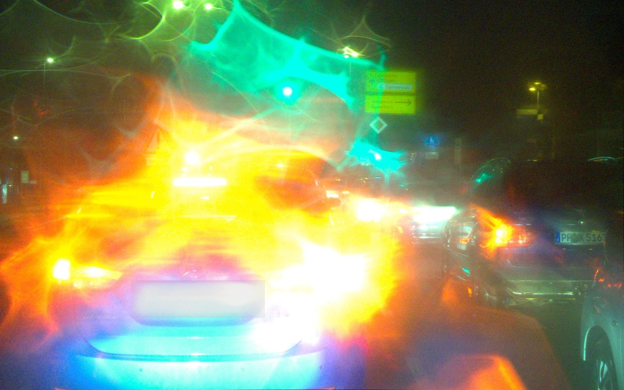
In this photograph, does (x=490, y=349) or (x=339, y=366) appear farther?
(x=490, y=349)

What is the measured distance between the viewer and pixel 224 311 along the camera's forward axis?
5437 mm

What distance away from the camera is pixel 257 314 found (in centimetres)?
547

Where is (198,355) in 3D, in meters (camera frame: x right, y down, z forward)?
(-0.54, 0.80, 5.42)

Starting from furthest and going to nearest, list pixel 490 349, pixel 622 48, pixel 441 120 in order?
pixel 441 120 > pixel 622 48 > pixel 490 349

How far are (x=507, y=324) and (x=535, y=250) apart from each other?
2.50 ft

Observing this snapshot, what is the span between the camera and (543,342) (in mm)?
10475

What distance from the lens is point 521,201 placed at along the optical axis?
1063 cm

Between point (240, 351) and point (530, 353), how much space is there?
17.3 feet

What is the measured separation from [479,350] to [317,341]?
462 cm

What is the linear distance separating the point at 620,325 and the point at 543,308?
479cm

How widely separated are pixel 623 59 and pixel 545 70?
9769 millimetres

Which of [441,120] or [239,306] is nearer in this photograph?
[239,306]

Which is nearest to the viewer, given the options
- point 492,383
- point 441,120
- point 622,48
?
point 492,383

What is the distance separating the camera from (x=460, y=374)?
28.2 feet

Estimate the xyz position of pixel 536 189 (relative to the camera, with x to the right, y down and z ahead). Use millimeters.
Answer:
(2150, -10, 10590)

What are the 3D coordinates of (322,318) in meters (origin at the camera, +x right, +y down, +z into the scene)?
(0.06, 0.62, 5.50)

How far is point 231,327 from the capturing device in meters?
5.43

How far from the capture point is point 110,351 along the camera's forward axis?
17.9ft

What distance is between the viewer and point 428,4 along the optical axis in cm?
4914

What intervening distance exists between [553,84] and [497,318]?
124 ft

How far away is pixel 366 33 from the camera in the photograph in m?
49.4

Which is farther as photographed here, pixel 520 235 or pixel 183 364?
pixel 520 235
